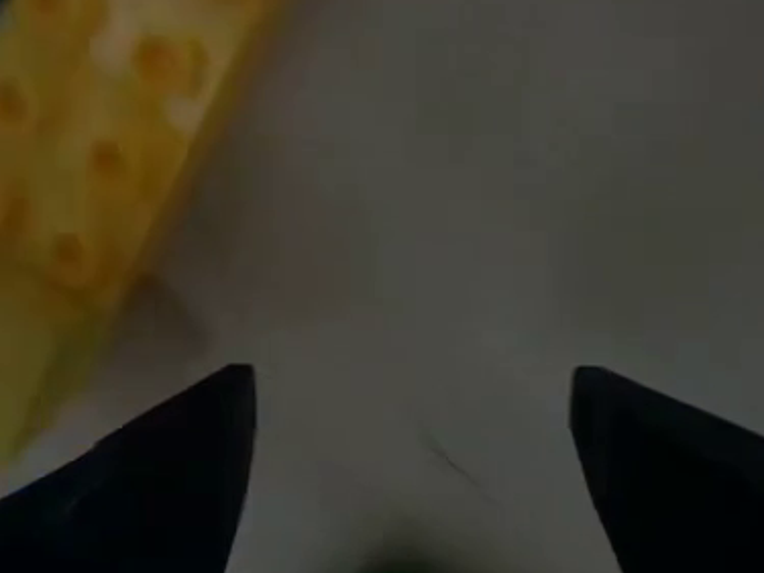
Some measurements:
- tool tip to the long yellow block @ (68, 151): 2.6in
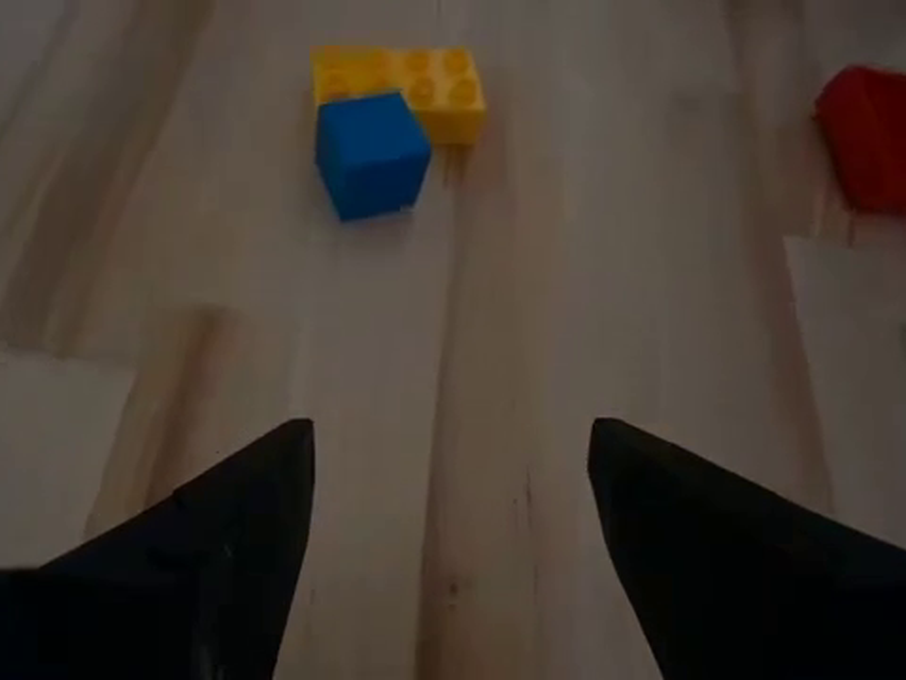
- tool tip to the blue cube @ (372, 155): 4.7in
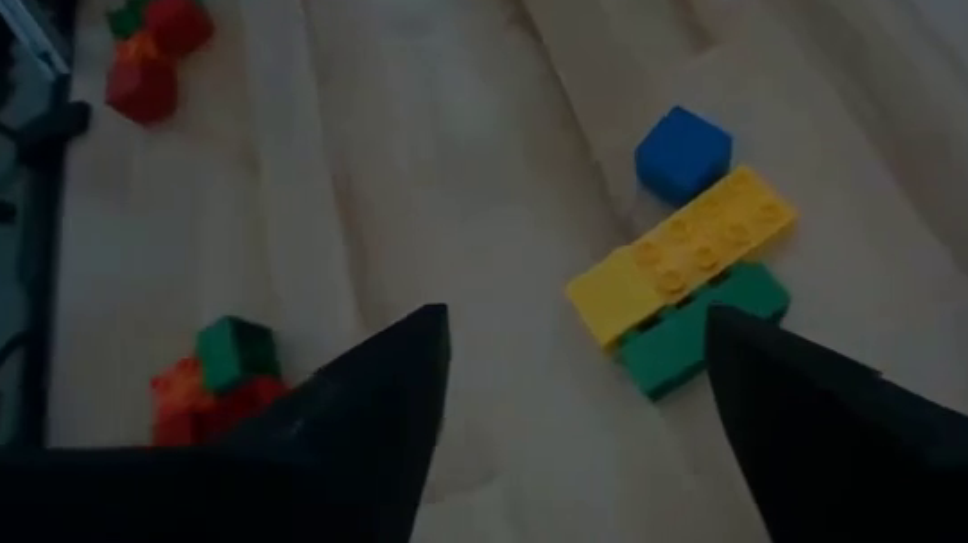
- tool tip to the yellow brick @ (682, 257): 5.4in
